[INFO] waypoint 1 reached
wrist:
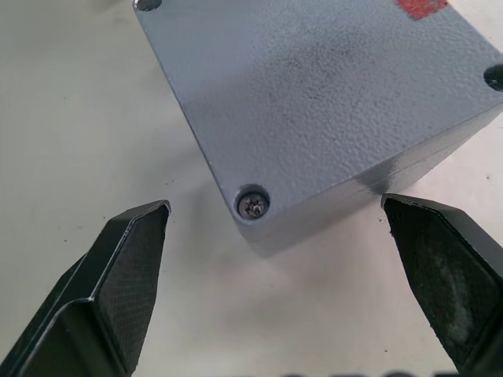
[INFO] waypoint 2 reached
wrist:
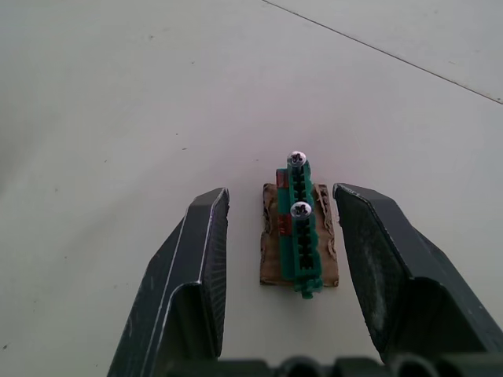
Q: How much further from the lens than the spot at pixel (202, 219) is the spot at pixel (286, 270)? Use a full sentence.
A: The distance from the camera to the spot at pixel (286, 270) minus the distance to the spot at pixel (202, 219) comes out to 1.3in.
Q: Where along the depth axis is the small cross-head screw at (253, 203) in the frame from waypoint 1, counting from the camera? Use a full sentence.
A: The small cross-head screw at (253, 203) in the frame from waypoint 1 sits 2.7in from the camera.
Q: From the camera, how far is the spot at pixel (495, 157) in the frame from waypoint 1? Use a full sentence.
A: The distance between the camera and the spot at pixel (495, 157) in the frame from waypoint 1 comes out to 4.8in.
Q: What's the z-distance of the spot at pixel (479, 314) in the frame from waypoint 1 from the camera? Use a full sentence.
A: The distance between the lens and the spot at pixel (479, 314) in the frame from waypoint 1 is 2.4in.
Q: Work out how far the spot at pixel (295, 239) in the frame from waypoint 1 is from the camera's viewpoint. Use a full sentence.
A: The spot at pixel (295, 239) in the frame from waypoint 1 sits 4.3in from the camera.
